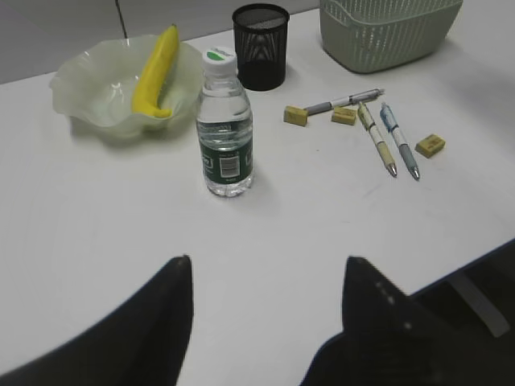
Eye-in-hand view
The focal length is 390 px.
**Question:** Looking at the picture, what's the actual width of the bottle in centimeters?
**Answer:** 5.5 cm

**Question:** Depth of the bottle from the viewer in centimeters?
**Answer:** 37.9 cm

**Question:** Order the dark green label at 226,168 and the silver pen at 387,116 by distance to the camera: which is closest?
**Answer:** the dark green label

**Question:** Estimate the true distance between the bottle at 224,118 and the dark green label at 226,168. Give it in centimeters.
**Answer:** 6.2 cm

